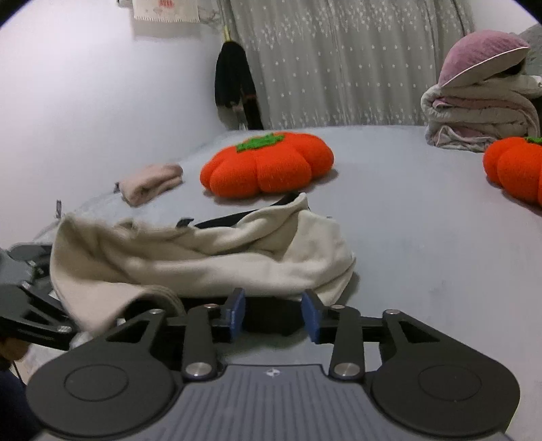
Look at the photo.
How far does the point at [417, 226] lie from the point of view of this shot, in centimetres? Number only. 37.5
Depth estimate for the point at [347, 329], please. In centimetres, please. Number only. 7.9
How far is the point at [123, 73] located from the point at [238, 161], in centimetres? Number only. 195.9
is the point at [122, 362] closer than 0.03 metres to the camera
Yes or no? No.
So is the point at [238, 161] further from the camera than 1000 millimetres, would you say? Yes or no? No.
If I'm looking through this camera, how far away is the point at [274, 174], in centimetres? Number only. 56.5
